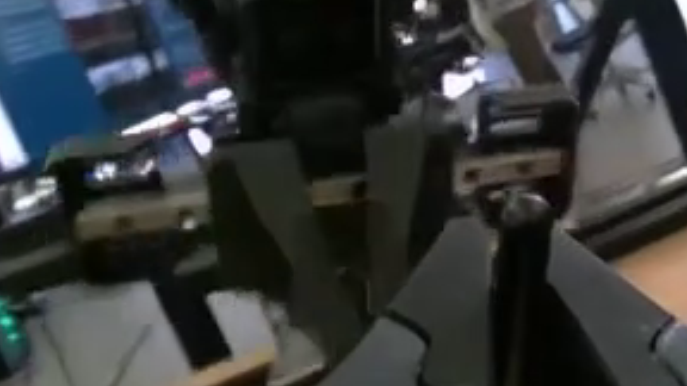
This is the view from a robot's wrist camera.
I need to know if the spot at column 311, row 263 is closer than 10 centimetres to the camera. No
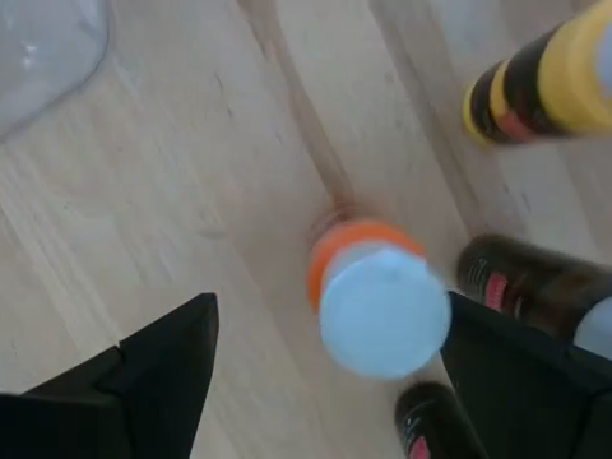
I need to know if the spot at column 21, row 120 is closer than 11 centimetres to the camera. No
